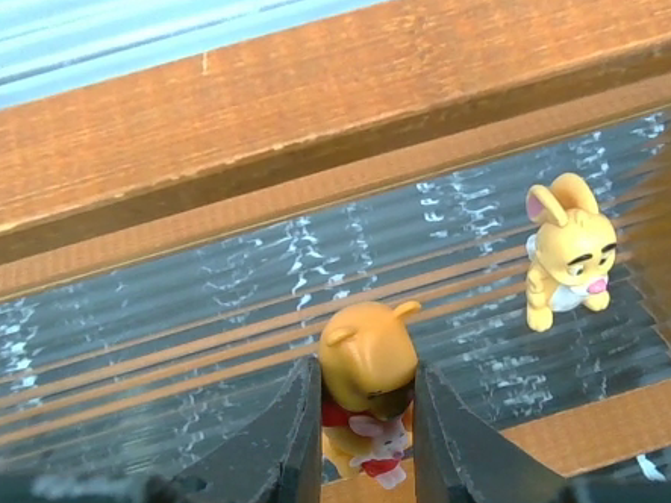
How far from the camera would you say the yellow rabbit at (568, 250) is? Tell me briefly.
The yellow rabbit at (568, 250) sits 17.4 centimeters from the camera.
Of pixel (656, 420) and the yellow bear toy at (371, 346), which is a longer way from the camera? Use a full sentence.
In this photo, of pixel (656, 420) and the yellow bear toy at (371, 346), the more distant one is pixel (656, 420).
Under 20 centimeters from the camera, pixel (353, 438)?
yes
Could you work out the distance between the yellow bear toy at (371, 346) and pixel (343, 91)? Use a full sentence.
The actual distance between the yellow bear toy at (371, 346) and pixel (343, 91) is close to 6.6 centimeters.
